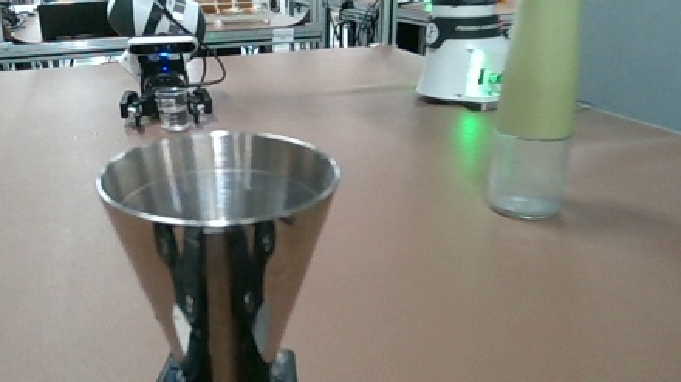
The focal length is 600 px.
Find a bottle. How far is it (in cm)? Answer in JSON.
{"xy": [536, 110], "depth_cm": 56.8}
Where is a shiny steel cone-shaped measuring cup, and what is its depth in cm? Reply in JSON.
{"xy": [248, 248], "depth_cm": 10.2}
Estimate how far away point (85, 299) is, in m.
0.485
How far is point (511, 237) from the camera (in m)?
0.566
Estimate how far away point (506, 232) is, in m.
0.577
